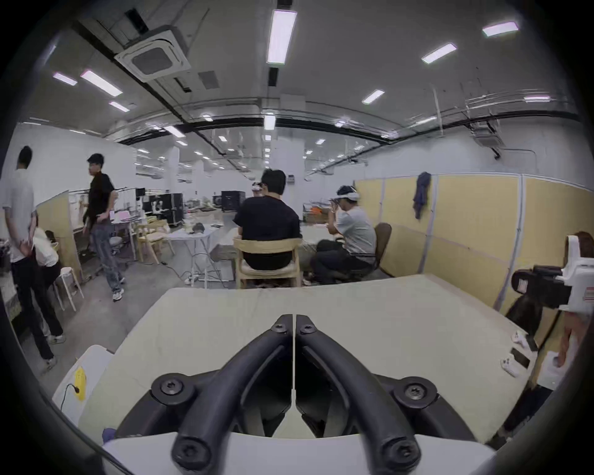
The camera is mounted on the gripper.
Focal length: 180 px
Q1. Which one is closer to the lens, the point at 409,161 or the point at 194,209, in this image?
A1. The point at 409,161

Q2. Let me know the depth of the point at 394,144.
A2. 21.4 ft

Q3. Measure the point at 394,144 to the point at 201,123, straight line.
A3. 26.2 ft

Q4. depth check: the point at 343,138 vs the point at 395,342, which is farther
A4. The point at 343,138

Q5. What's the distance from my viewpoint to the point at 201,123?
A5. 15.2 ft

Q6. How far away from the viewer does the point at 437,147 sit?
A6. 15.2 ft

